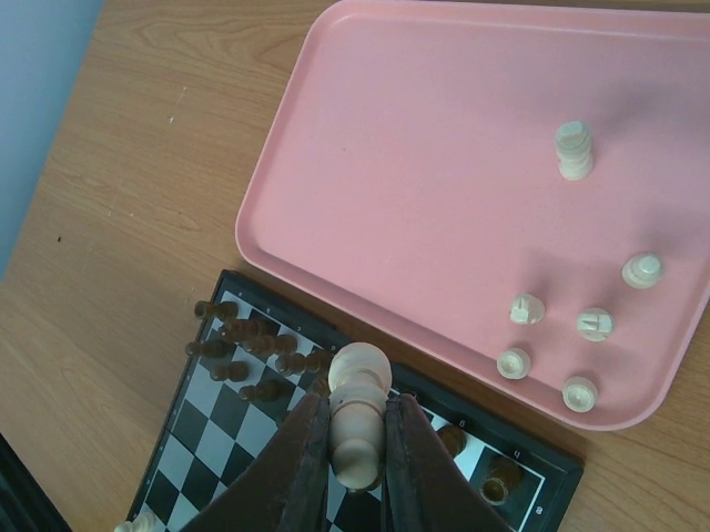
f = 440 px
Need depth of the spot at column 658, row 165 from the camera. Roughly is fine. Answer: It's roughly 229 millimeters from the lens.
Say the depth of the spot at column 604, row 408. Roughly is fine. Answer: 224 millimeters from the camera.
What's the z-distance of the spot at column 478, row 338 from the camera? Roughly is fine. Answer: The camera is 261 millimeters from the spot at column 478, row 338.
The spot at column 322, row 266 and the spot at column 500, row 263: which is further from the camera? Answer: That would be the spot at column 322, row 266.
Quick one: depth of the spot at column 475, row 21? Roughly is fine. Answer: About 289 millimeters from the camera.
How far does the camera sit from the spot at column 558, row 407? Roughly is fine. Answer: Roughly 228 millimeters from the viewpoint.
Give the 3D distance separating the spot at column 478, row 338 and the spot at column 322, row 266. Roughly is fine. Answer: ~124 millimeters
